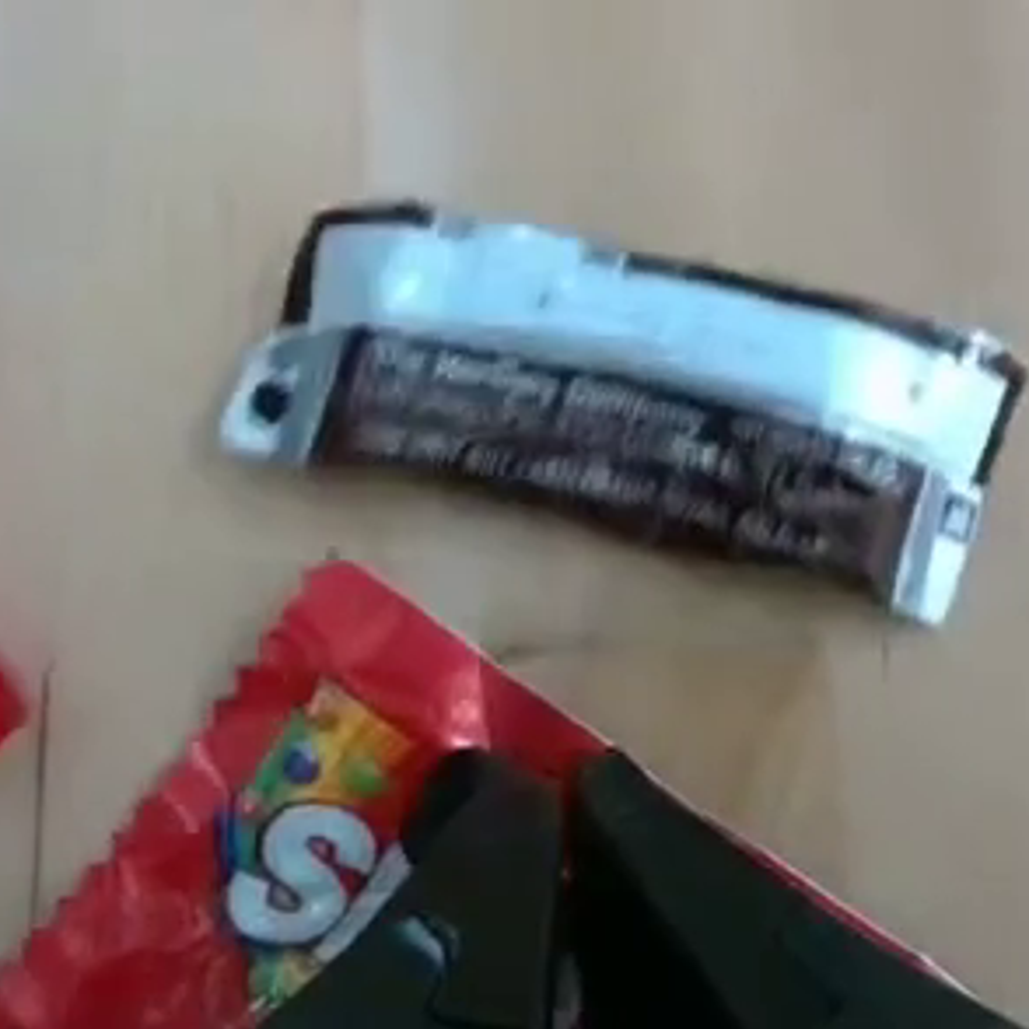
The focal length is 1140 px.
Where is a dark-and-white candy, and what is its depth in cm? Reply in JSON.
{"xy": [624, 400], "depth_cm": 10.9}
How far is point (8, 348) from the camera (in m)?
0.120
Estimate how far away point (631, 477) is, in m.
0.110
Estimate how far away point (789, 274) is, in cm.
12.2
